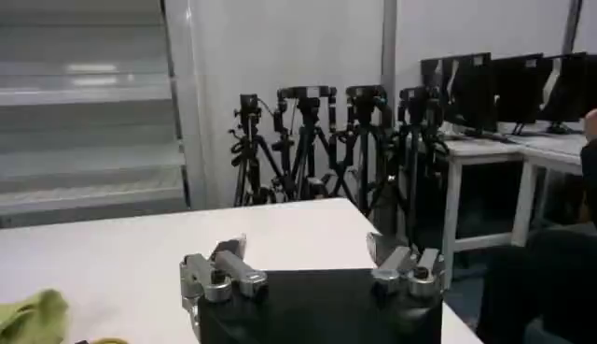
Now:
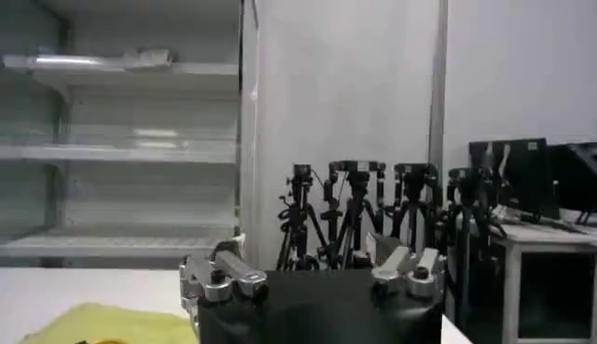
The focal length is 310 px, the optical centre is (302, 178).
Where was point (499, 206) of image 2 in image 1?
[445, 123]
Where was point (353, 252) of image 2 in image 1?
[307, 180]
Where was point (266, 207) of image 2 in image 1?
[216, 141]
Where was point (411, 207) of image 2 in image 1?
[362, 131]
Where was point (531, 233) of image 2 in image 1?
[471, 147]
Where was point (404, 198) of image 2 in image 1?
[356, 122]
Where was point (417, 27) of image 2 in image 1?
out of view
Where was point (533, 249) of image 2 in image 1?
[472, 161]
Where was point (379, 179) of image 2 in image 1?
[330, 104]
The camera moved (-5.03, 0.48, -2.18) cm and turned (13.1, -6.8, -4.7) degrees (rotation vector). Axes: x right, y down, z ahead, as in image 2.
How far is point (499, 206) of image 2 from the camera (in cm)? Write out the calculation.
Match in image 1: (445, 123)
Lens distortion: small
Corrected for the turn = (445, 123) rotated by (-13.1, 6.8, 4.7) degrees = (492, 207)
Disparity in x = 492 - 499 = -7 px, too small to triangulate
Depth by eye ≈ 169.3 cm
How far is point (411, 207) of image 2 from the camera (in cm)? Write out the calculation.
Match in image 1: (362, 131)
Lens distortion: small
Corrected for the turn = (362, 131) rotated by (-13.1, 6.8, 4.7) degrees = (402, 209)
Disparity in x = 402 - 411 = -9 px, too small to triangulate
Depth by eye ≈ 141.0 cm
